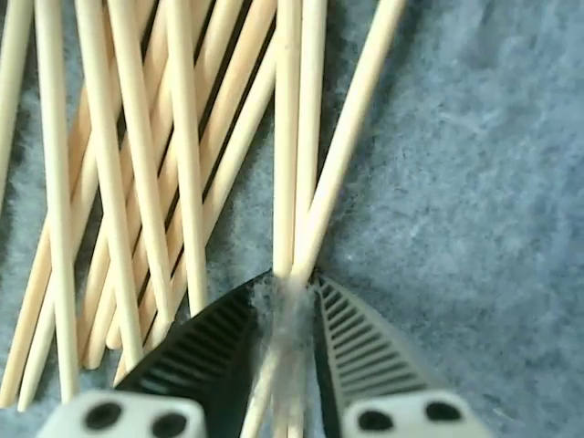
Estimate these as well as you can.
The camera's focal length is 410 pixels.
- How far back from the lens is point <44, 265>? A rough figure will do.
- 13 centimetres
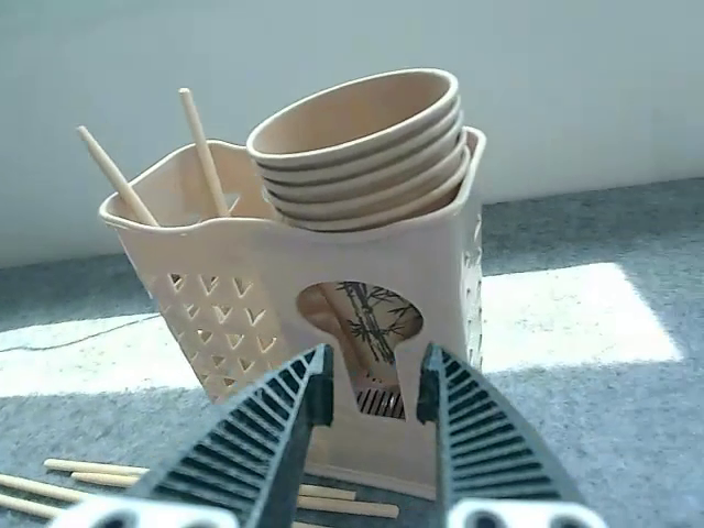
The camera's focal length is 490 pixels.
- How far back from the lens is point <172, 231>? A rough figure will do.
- 19 centimetres
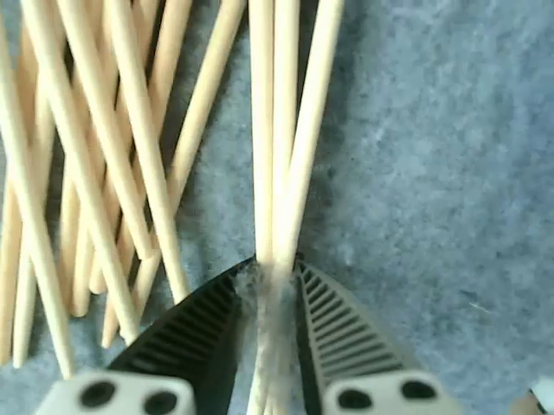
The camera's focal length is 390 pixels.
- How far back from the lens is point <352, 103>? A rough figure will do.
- 11 centimetres
